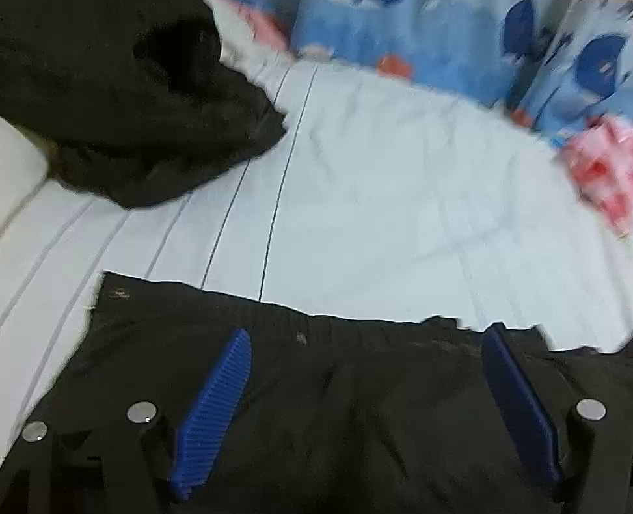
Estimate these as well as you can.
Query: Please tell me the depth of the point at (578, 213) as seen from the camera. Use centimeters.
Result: Around 67.2 cm.
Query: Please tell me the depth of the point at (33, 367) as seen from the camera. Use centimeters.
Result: Around 23.6 cm.
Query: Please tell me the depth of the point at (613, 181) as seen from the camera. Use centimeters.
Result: Around 69.5 cm.
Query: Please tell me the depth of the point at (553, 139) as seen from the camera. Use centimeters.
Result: Around 84.9 cm.
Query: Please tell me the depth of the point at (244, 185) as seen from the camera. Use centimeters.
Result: Around 51.0 cm.
